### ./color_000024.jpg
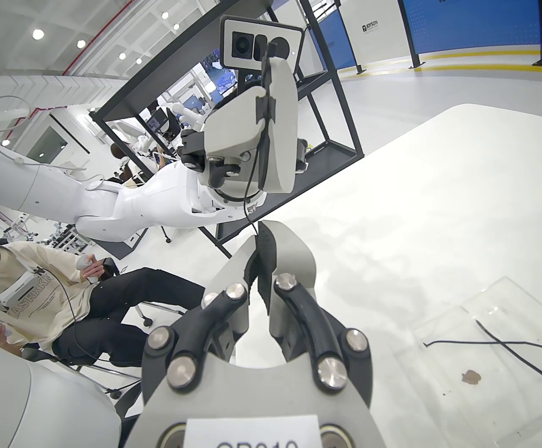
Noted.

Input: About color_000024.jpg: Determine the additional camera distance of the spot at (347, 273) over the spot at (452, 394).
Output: 0.126 meters
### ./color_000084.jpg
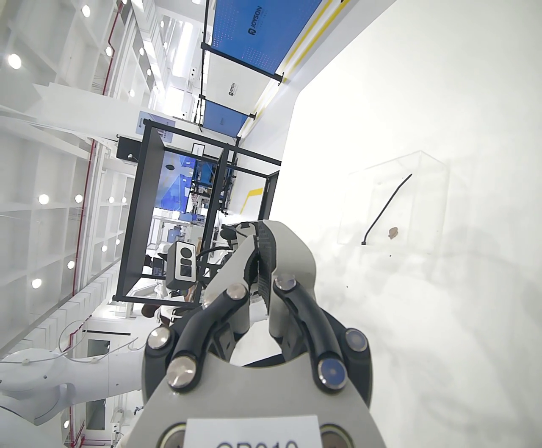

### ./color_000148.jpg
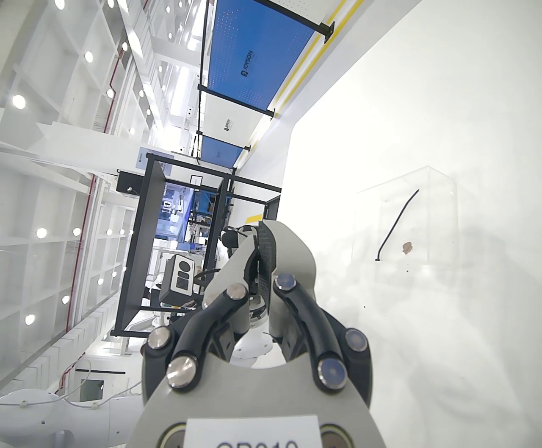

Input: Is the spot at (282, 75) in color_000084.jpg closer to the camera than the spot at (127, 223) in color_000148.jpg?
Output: yes
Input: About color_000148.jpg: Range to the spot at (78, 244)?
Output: 4.146 meters
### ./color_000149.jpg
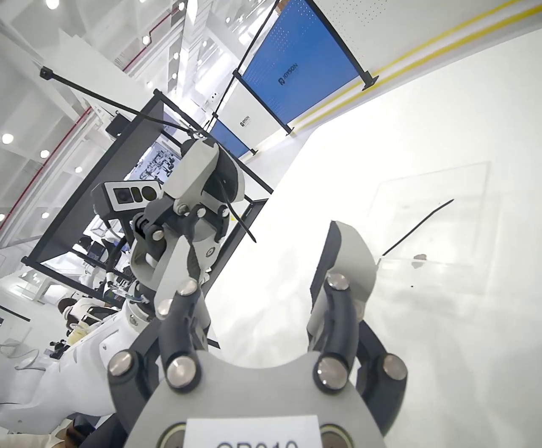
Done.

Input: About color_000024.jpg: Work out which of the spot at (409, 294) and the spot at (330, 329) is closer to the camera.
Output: the spot at (330, 329)
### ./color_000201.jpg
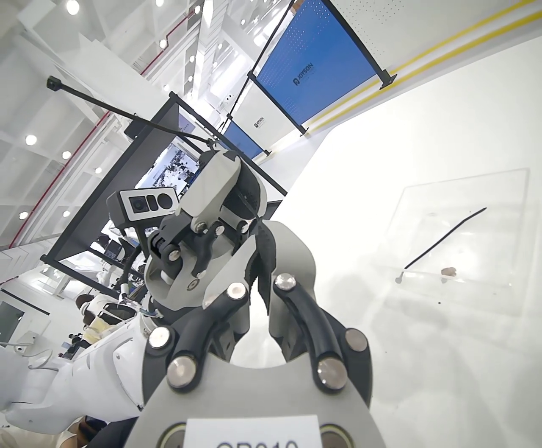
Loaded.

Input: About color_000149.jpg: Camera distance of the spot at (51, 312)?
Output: 3.265 meters
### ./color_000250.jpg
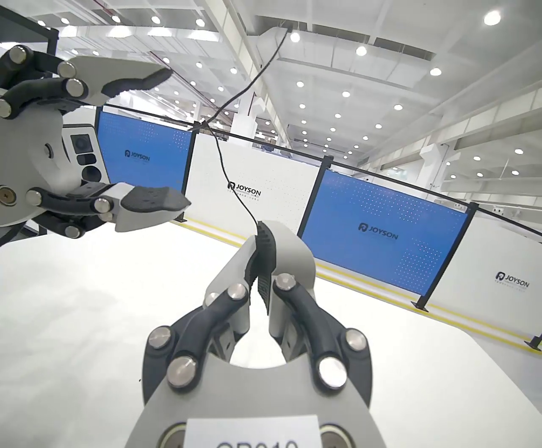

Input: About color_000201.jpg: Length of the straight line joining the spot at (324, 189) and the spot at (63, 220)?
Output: 6.013 meters
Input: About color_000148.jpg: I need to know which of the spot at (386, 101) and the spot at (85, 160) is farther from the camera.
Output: the spot at (85, 160)
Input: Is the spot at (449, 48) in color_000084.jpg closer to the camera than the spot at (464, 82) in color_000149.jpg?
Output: yes
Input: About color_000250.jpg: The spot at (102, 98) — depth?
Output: 0.105 meters
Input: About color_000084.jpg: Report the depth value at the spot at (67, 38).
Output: 2.635 meters
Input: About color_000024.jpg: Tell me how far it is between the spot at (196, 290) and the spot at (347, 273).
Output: 0.839 meters
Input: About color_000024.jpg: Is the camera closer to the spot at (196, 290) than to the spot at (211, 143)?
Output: no
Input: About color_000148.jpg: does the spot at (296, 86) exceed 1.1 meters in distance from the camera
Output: yes
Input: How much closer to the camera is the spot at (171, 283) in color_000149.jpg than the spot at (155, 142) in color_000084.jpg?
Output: 0.820 meters
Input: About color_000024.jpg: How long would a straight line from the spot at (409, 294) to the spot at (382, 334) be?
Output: 0.055 meters
